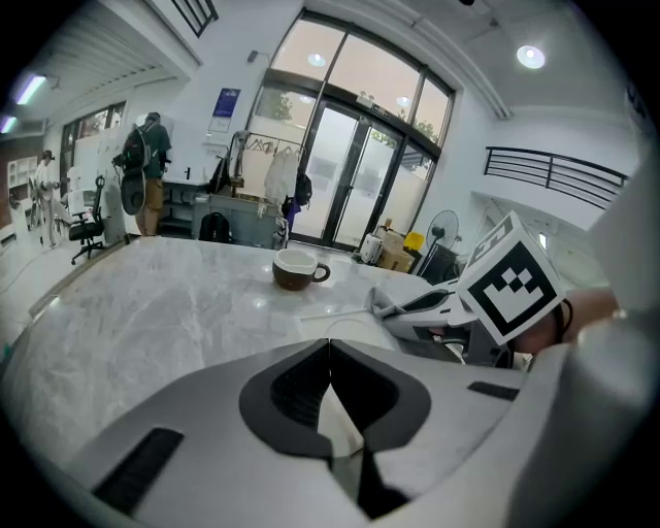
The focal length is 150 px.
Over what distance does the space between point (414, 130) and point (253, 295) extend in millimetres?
3513

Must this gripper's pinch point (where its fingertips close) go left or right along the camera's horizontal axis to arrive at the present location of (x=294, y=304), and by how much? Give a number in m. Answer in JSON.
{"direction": "left", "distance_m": 0.075}

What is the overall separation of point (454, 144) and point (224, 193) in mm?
4151

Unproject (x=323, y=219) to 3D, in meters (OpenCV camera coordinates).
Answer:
(-0.089, -0.790, 2.689)

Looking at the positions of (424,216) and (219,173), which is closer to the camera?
(219,173)

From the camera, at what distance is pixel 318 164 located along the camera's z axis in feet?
7.330

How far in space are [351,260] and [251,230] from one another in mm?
1709

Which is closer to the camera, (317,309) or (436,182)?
(317,309)

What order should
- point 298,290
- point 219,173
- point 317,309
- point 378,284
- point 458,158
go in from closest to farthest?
1. point 317,309
2. point 298,290
3. point 378,284
4. point 219,173
5. point 458,158

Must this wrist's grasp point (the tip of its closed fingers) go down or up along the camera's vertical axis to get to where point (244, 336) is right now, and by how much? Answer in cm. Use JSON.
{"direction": "down", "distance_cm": 5.5}

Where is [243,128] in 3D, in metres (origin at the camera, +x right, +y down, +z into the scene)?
(-1.189, -1.914, 1.629)

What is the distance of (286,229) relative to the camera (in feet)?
7.059

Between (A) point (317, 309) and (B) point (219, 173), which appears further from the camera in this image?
(B) point (219, 173)

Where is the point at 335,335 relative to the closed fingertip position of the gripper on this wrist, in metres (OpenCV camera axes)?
(0.001, 0.031, 0.063)

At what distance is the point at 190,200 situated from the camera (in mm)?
1657

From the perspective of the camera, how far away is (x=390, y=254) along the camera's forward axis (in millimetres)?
2401

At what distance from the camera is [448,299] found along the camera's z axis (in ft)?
0.463

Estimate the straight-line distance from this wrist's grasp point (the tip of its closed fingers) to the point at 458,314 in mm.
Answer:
107

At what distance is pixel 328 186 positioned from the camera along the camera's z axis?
2.433m

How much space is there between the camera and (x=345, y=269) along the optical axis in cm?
52.8

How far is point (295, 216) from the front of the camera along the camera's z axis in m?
2.565

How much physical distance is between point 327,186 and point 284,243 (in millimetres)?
1196

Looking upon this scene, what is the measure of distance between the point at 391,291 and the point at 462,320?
1.319ft

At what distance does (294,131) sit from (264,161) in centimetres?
65.9

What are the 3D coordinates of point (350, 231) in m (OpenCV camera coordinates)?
(0.410, -0.612, 2.895)

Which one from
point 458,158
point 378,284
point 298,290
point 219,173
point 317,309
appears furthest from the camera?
point 458,158

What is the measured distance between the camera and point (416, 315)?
15.9 cm
